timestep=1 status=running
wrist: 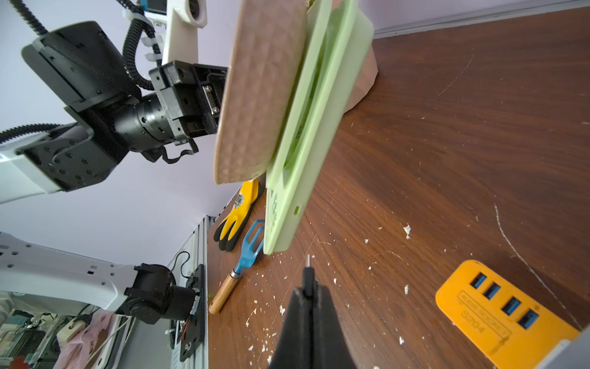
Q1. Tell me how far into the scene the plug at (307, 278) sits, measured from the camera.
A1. around 0.094m

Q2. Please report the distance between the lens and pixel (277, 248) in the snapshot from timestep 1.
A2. around 0.167m

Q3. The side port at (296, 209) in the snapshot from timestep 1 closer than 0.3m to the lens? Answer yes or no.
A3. yes

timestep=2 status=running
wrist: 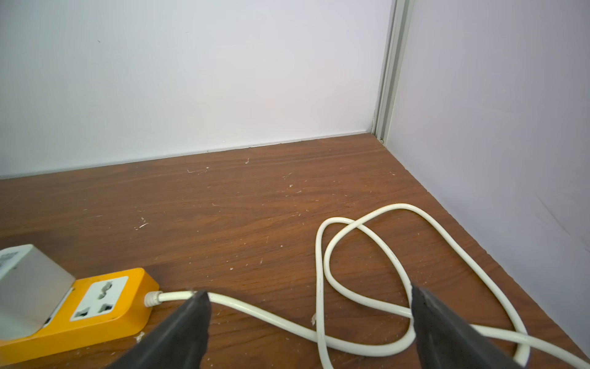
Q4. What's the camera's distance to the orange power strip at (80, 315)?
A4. around 0.192m

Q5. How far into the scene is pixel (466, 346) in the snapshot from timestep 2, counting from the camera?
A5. around 0.064m

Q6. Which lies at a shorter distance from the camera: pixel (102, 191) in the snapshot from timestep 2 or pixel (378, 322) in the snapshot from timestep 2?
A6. pixel (378, 322) in the snapshot from timestep 2

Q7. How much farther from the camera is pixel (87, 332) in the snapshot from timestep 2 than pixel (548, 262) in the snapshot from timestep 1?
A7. 0.028m

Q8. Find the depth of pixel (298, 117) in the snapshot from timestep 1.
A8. around 0.125m

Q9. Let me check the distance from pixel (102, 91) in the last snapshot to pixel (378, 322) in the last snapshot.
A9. around 0.578m

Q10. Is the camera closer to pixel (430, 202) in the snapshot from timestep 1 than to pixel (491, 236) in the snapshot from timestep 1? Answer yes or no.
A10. no

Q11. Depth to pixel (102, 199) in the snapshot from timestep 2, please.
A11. around 0.377m

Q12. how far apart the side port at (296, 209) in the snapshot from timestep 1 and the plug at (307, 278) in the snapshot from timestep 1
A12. around 0.065m

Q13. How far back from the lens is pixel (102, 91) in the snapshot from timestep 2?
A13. around 0.396m

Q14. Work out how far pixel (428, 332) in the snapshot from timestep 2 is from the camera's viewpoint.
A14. around 0.082m

